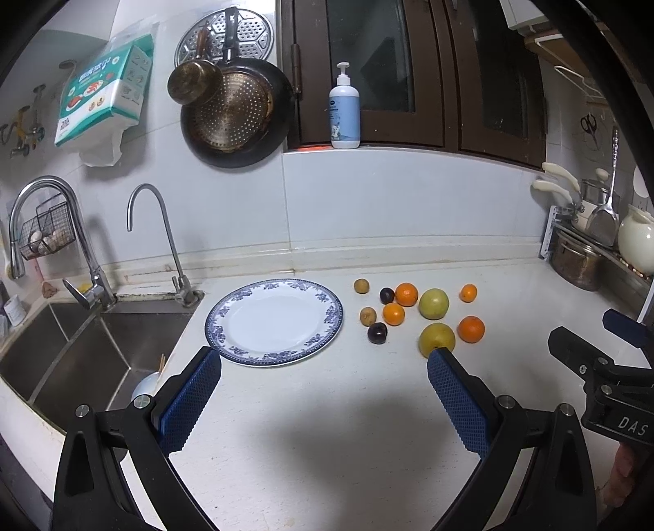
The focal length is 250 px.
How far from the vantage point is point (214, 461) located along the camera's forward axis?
0.184m

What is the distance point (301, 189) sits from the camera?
469mm

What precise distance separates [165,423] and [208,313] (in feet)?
1.289

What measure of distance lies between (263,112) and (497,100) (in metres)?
0.588

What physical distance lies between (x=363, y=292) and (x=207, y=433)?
1.106ft

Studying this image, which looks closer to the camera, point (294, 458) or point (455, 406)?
point (455, 406)

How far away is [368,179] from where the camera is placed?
465 millimetres

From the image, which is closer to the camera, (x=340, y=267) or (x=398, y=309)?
(x=398, y=309)

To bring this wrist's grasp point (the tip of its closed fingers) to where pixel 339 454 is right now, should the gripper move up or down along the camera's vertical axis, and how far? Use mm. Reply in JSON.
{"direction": "down", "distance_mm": 136}

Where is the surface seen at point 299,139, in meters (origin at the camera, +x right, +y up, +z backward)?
(-0.053, 0.298, -0.481)

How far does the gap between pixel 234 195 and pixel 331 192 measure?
195 mm

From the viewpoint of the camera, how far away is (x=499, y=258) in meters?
0.543

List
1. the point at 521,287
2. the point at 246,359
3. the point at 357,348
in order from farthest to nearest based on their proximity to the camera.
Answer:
the point at 521,287
the point at 357,348
the point at 246,359

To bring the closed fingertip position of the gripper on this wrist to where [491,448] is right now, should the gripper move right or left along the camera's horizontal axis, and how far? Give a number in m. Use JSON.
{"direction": "right", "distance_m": 0.046}

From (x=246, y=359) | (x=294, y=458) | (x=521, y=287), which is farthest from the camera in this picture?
(x=521, y=287)

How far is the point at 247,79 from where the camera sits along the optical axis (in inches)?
12.47

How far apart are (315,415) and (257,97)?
47.7 centimetres

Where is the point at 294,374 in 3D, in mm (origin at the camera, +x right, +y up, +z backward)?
(-36, -121, -294)

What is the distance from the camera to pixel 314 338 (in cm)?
33.9

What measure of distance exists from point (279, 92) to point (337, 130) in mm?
137

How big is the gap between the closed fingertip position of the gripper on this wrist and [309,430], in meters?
0.156

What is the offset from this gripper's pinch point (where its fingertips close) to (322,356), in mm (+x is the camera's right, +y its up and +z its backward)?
(-2, -70, -190)

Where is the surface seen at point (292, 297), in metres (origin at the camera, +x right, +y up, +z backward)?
(-0.056, -0.035, -0.438)

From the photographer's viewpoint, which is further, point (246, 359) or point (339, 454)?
point (246, 359)

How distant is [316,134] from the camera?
47.5 cm

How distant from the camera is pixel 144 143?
0.384 metres

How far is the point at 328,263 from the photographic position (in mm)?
534
